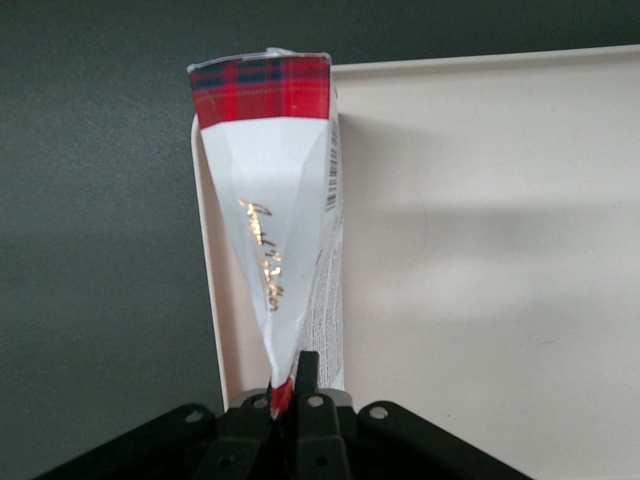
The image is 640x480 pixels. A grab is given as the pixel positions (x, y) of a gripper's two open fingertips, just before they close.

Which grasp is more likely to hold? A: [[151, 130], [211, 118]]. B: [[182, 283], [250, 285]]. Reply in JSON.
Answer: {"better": "B", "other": "misses"}

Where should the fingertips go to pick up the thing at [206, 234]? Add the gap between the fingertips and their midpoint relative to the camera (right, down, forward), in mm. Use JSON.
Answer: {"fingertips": [[194, 289], [239, 286]], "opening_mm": 26, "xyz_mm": [-60, 24, 221]}

